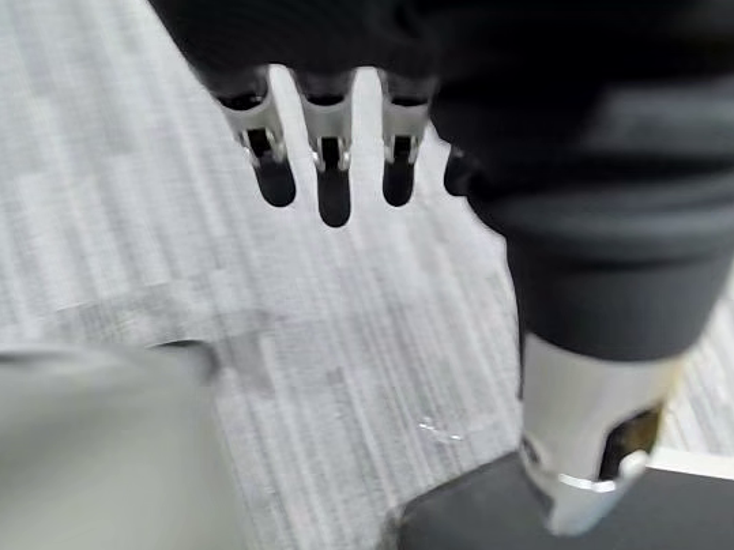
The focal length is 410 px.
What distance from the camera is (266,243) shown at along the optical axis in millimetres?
573

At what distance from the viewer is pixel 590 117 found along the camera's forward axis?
0.240ft

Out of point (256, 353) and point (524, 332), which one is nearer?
point (524, 332)

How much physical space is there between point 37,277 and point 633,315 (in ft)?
1.968

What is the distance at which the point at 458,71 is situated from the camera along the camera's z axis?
0.273 ft

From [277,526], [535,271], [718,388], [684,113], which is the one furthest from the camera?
[718,388]

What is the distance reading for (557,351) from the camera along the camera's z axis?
11.1 cm

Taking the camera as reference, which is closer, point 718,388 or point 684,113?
point 684,113

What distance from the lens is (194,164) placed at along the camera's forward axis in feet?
1.869

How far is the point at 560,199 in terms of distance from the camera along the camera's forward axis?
0.276 ft

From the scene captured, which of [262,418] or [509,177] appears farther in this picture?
[262,418]

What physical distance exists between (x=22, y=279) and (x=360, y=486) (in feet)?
1.580

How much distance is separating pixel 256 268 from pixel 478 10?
521mm

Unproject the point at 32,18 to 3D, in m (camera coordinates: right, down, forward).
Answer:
(-0.438, -0.335, 0.554)

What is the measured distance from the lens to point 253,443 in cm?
51.1

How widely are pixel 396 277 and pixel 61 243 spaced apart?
0.432 meters

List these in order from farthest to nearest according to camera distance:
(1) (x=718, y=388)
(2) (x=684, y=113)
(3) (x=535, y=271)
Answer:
(1) (x=718, y=388), (3) (x=535, y=271), (2) (x=684, y=113)

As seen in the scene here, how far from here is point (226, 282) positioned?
0.546 m

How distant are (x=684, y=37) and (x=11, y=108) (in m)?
0.694

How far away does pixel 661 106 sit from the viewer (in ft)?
0.228

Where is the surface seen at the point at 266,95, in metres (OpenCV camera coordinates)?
(-0.034, -0.061, 0.144)

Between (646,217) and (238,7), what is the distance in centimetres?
8.7

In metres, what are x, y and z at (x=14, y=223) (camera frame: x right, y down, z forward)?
(-0.418, -0.060, 0.498)
